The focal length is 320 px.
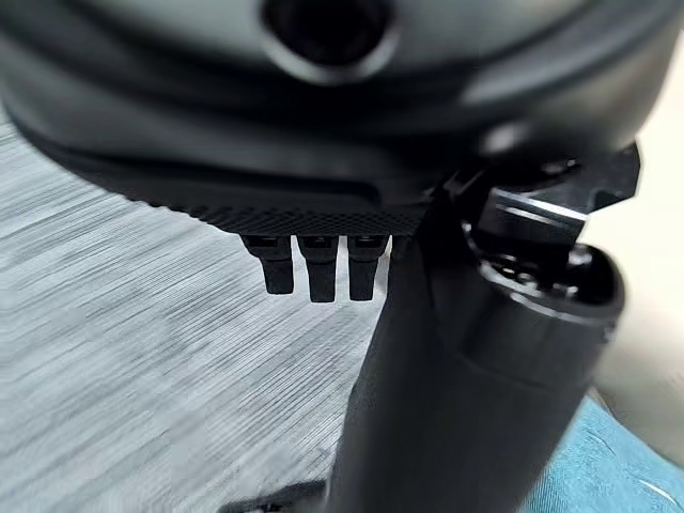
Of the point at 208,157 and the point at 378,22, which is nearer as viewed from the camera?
the point at 378,22

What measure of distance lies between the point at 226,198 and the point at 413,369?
0.190 feet

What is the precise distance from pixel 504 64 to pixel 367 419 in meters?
0.09

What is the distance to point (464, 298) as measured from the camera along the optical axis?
0.06 m

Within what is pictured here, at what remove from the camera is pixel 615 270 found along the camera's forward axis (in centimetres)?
6.7

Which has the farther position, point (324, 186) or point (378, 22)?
point (324, 186)

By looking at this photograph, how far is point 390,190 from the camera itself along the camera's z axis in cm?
6.6

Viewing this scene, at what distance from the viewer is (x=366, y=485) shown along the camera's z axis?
9.8 cm

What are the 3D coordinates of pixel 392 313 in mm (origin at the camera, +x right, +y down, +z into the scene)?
(9, 11, 81)

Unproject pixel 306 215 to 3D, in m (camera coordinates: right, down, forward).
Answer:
(-0.013, -0.014, 0.082)

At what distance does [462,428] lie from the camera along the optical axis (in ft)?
0.23

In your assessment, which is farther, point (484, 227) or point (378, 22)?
point (484, 227)

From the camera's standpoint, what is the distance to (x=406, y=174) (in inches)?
2.41

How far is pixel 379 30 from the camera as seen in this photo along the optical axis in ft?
0.14

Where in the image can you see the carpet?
[118, 353]

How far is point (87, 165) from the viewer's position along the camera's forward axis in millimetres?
63

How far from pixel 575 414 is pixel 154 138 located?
0.11 m
